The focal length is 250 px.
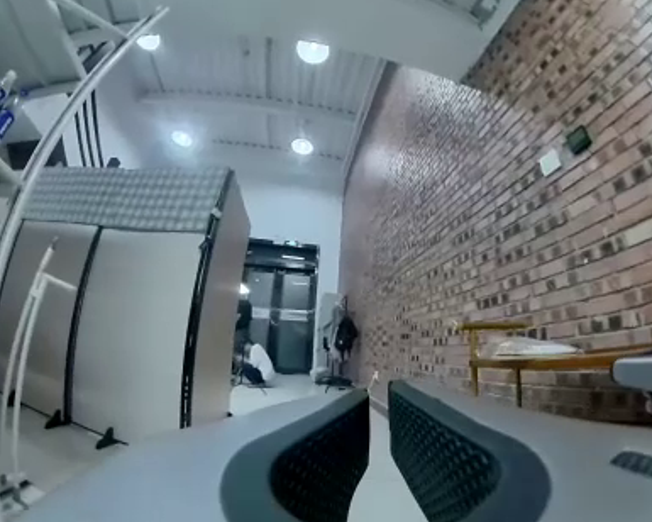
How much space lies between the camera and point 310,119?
18.365ft

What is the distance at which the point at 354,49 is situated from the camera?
4.712 ft

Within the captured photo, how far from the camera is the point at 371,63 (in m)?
4.28

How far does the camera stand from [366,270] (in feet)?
11.62

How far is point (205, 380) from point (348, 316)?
2790mm

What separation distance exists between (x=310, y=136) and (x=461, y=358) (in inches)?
253.89

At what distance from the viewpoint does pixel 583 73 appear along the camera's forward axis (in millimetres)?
533

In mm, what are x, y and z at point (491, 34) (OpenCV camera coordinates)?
(970, -1453, 1066)

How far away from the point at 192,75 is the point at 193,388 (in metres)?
6.26

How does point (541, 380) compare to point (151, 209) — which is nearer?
point (541, 380)

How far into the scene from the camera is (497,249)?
1059mm

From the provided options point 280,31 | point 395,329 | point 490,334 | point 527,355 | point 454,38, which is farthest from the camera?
point 395,329

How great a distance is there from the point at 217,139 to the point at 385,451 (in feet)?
25.11

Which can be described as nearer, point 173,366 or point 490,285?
point 490,285

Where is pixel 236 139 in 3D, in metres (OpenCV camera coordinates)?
(-2.510, -3.248, 6.571)

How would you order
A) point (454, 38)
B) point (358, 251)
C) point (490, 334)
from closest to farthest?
1. point (490, 334)
2. point (454, 38)
3. point (358, 251)

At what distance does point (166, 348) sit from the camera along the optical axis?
129.5cm

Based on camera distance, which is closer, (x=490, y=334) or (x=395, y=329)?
(x=490, y=334)

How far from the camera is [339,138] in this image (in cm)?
625.7

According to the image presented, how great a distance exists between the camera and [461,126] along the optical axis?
143.9cm

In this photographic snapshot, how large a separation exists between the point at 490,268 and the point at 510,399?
627mm

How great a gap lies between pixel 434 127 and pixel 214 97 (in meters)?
5.61

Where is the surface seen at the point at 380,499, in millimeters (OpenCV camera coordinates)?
(192, 1059, 870)
